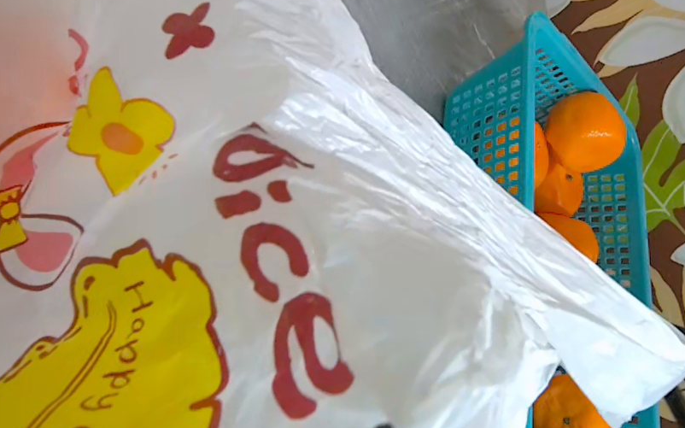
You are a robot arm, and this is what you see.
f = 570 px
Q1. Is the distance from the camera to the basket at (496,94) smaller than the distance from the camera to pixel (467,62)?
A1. Yes

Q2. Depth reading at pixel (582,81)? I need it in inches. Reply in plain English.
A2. In this image, the depth of pixel (582,81) is roughly 19.9 in.

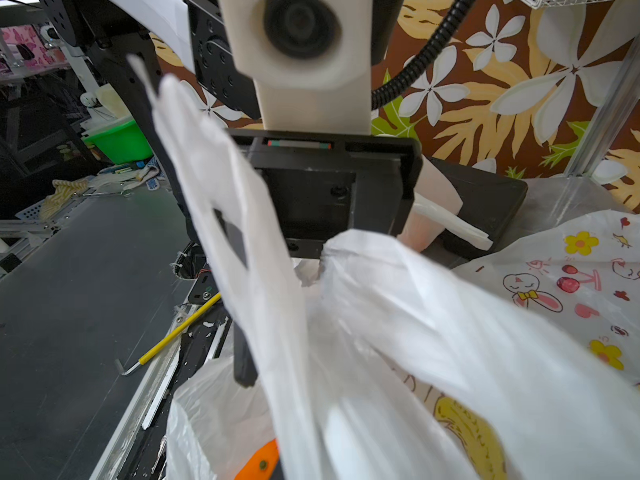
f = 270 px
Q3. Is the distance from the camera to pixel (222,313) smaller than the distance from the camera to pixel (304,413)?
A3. No

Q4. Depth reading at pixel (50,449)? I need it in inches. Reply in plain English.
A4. In this image, the depth of pixel (50,449) is roughly 12.6 in.

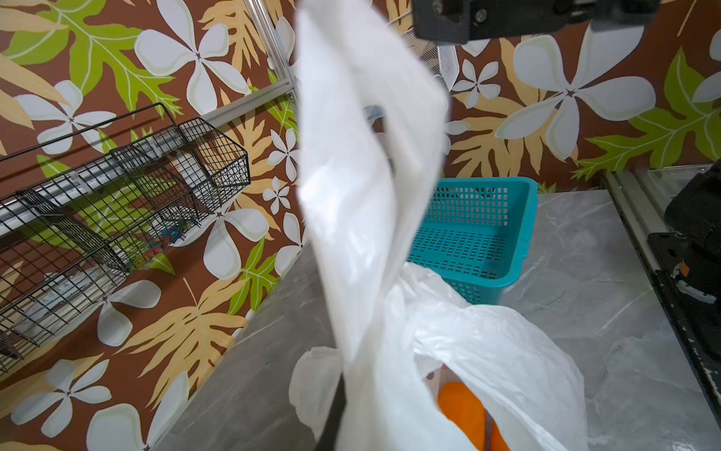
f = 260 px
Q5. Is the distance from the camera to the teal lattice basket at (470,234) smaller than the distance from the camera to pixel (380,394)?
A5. No

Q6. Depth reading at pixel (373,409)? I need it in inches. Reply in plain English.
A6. In this image, the depth of pixel (373,409) is roughly 2.7 in.

